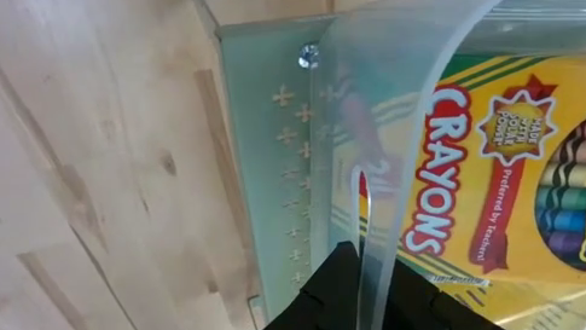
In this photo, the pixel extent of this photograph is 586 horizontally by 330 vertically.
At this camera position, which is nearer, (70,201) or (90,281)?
(70,201)

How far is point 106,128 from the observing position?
0.283 m

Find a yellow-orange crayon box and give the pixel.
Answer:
[537,173]

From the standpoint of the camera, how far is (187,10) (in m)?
0.260

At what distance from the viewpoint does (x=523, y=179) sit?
11.6cm

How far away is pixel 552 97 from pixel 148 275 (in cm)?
34.7

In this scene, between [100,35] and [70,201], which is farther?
[70,201]

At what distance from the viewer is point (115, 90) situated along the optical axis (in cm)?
27.2

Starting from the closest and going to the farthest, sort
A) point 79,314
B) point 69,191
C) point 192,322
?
point 69,191, point 79,314, point 192,322

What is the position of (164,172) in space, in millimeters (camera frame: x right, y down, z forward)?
(-99, 6, 313)

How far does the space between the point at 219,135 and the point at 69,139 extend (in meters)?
0.101

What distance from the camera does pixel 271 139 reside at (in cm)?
14.6

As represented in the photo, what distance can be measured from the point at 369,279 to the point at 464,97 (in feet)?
0.204

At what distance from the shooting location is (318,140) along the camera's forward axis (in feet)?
0.465

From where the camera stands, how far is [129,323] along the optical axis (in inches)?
15.23

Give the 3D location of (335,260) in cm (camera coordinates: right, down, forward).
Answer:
(1.0, 2.2, 8.9)

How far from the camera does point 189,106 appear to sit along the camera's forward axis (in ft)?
0.957

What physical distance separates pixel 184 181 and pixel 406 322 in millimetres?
281
